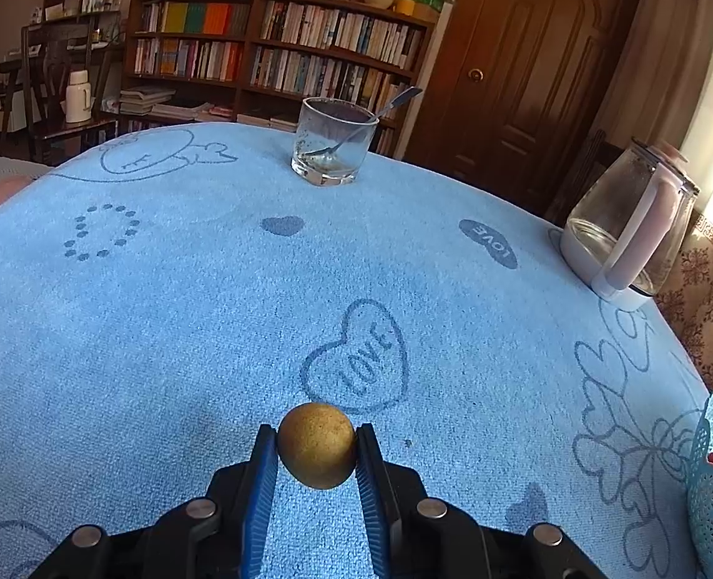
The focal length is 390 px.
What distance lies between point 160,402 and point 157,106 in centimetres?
225.9

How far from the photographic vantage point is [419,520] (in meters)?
0.068

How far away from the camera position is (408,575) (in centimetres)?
5.8

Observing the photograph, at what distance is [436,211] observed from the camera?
39.3 cm

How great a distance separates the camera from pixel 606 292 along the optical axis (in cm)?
37.9

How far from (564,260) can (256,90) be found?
5.768 feet

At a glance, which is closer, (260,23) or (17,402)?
(17,402)

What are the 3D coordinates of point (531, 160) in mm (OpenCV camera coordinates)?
(920, -693, 1786)

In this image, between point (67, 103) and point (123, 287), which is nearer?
point (123, 287)

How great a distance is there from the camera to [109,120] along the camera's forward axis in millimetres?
1462

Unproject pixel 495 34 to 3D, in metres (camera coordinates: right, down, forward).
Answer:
(0.705, -1.265, 1.489)

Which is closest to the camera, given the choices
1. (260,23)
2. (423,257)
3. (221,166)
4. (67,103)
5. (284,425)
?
(284,425)

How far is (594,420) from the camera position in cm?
22.4

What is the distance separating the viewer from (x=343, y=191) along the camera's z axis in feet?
1.194

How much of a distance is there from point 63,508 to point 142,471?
0.038 m

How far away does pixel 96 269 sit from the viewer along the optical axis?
0.188 metres

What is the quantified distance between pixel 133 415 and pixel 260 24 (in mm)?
2000

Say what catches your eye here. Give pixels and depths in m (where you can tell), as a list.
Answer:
- drinking glass [331,141]
- round brown-yellow fruit [316,453]: 0.104 m
- blue terry cloth [145,332]: 0.171 m
